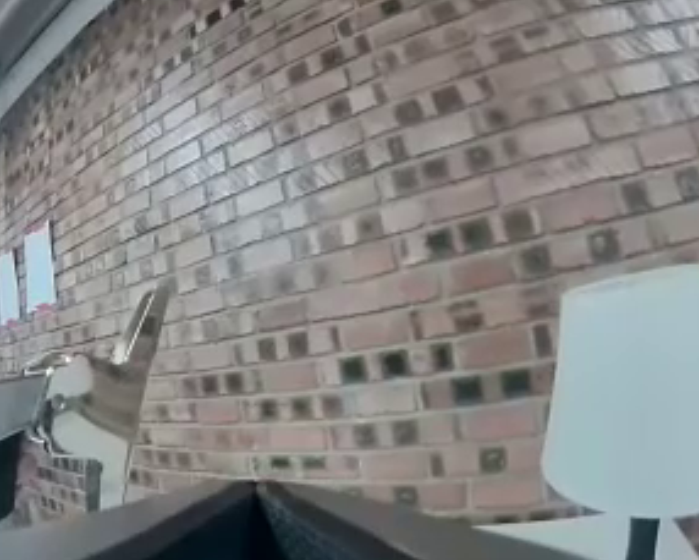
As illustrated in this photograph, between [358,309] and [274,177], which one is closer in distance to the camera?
[358,309]

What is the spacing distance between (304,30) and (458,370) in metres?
0.712

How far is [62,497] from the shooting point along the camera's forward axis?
0.872 metres

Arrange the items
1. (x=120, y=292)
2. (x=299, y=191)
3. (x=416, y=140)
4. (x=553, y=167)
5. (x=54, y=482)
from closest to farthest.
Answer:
(x=553, y=167) < (x=416, y=140) < (x=299, y=191) < (x=120, y=292) < (x=54, y=482)

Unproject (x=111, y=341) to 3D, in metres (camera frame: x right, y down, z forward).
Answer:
(-0.610, 0.161, 0.812)

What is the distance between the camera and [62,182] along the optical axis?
913mm

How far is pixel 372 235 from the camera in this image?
0.636 meters

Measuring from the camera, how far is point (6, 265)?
101.4 cm

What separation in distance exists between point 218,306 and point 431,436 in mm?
472

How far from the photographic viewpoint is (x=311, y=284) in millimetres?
664

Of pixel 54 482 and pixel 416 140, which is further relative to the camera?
pixel 54 482

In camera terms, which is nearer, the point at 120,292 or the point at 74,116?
the point at 120,292

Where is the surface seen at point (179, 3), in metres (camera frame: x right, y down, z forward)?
(-0.419, -0.767, 0.796)

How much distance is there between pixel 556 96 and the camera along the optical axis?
0.553m

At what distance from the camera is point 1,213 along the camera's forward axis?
1.050m

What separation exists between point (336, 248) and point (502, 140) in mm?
327

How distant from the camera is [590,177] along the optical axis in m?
0.538

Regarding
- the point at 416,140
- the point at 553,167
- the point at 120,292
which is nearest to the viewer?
the point at 553,167

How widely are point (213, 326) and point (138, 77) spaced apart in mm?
733

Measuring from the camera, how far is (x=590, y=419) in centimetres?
27.6

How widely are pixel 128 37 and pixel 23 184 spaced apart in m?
0.689

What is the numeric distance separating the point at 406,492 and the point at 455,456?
107 mm

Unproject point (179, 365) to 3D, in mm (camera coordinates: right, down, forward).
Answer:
(-371, 193, 743)
